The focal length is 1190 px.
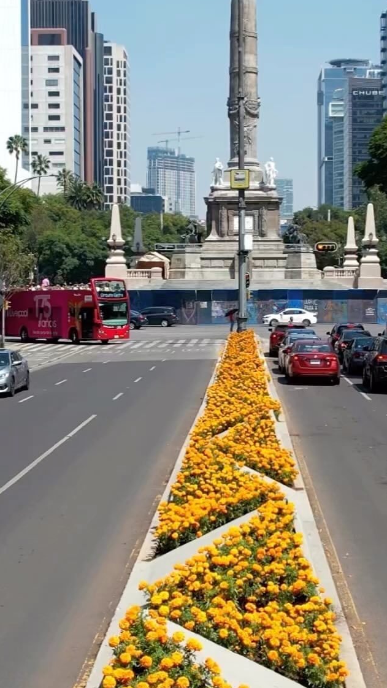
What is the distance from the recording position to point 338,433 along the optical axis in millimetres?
24128

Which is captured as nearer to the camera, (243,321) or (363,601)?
(363,601)

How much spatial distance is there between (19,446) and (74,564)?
416 inches

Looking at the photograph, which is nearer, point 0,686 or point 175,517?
point 0,686

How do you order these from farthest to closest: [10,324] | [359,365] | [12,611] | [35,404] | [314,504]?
[10,324]
[359,365]
[35,404]
[314,504]
[12,611]

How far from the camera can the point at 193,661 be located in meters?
6.92

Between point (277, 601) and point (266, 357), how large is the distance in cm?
4301

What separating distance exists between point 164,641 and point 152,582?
306 cm

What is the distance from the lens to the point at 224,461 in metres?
13.9

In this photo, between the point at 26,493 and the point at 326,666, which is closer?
the point at 326,666

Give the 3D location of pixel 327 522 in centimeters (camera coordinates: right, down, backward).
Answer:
(161, 214, -1418)

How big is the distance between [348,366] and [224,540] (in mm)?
33885

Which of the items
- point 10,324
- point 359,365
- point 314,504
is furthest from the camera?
point 10,324

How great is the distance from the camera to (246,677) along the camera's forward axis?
23.4ft

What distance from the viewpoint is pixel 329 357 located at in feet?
121

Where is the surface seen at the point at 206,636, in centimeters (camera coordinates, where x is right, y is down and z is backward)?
(8, 190, -771)

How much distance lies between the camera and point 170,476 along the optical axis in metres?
17.2

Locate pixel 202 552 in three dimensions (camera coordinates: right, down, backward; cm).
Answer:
(7, 167, -947)

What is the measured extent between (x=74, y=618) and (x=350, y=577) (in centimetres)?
282

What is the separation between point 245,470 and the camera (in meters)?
14.4

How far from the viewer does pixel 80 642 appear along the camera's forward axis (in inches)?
363

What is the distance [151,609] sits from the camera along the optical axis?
26.3 feet

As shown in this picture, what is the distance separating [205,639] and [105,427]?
17905 millimetres
